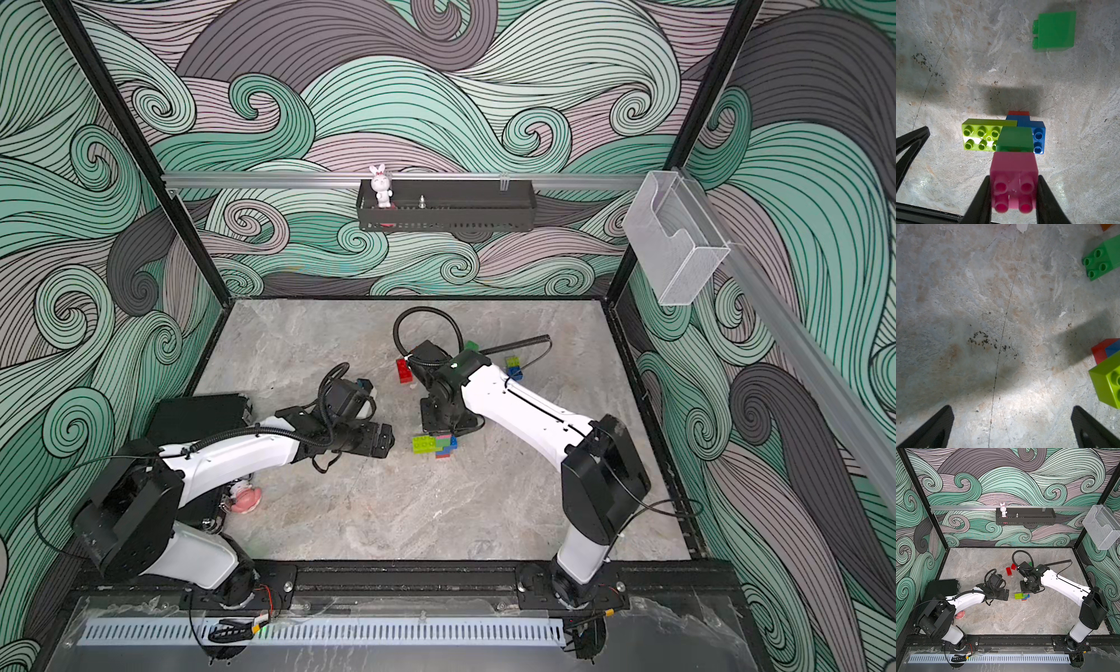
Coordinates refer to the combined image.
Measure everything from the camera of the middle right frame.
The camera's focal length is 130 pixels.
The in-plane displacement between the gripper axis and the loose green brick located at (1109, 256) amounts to 4.5 inches right and 4.0 inches up.
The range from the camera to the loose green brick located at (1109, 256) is 5.8 inches.
